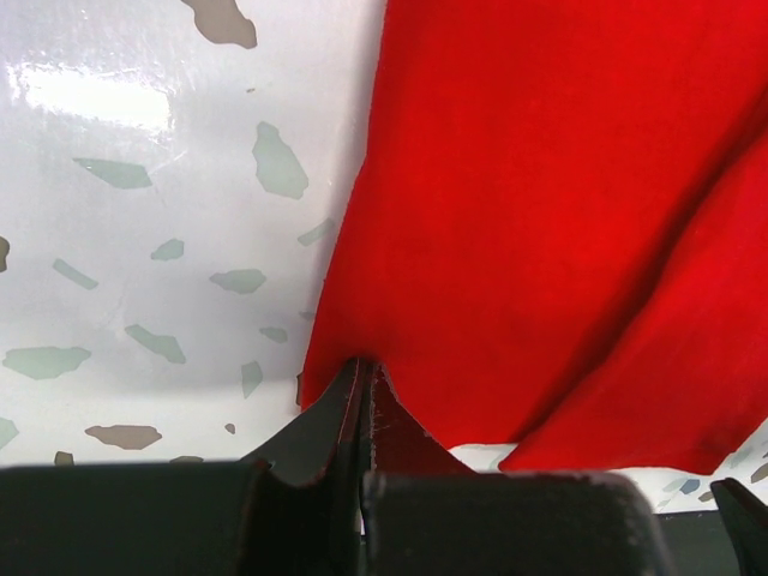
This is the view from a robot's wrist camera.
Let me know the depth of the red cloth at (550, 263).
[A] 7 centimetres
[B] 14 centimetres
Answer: B
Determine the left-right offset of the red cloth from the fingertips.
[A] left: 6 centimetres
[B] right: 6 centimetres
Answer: B
